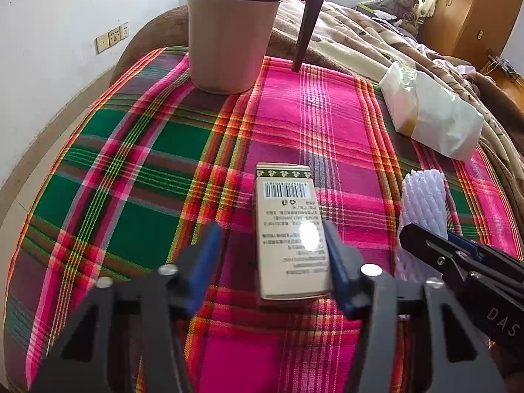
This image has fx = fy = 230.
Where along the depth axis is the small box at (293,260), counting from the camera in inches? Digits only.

3.5

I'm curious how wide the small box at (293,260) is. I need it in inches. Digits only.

1.2

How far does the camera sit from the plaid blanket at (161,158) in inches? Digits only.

5.6

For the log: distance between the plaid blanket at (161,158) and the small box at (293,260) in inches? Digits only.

4.3

